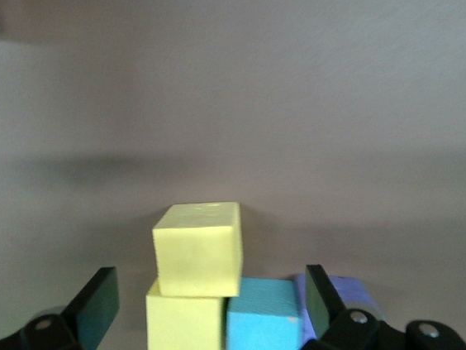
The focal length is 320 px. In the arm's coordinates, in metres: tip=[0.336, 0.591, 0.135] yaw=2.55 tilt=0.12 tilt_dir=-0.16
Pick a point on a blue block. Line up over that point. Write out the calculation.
Blue block: pixel (263, 314)
Going straight down, the gripper lands at: (237, 191)
Gap right in the picture: about 0.026 m
Gap up in the picture: about -0.085 m
Picture right, in the arm's axes = (cos(yaw), sin(yaw)) = (cos(2.55), sin(2.55)) = (-0.830, 0.558)
Picture up, in the arm's axes = (-sin(yaw), cos(yaw)) = (-0.558, -0.830)
Move = gap right * picture right + gap up * picture up = 0.026 * (-0.830, 0.558) + (-0.085) * (-0.558, -0.830) = (0.026, 0.085) m
Goal = tip + move = (0.336, 0.591) + (0.026, 0.085) = (0.362, 0.676) m
Distance to move = sqrt(0.026^2 + 0.085^2) = 0.089 m
Lined up before moving (within 0.02 m)? 0.089 >= 0.02, so no
